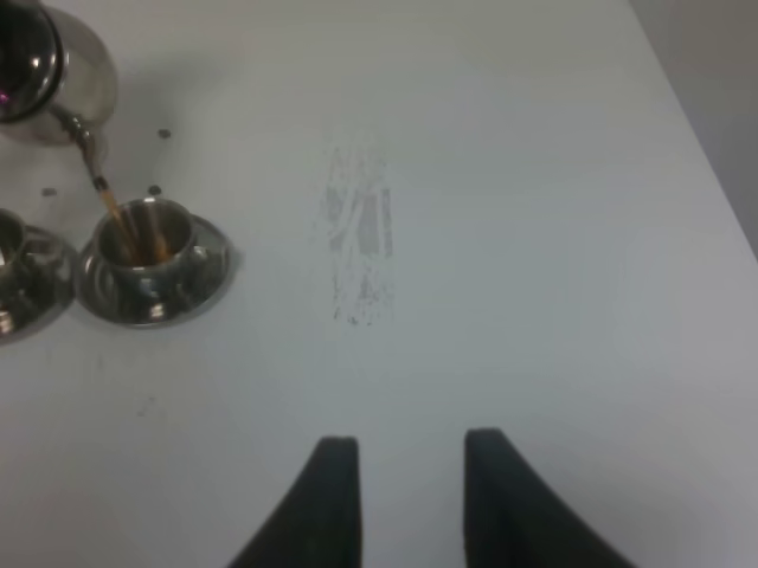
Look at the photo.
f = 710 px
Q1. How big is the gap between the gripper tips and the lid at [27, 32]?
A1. 13.6 in

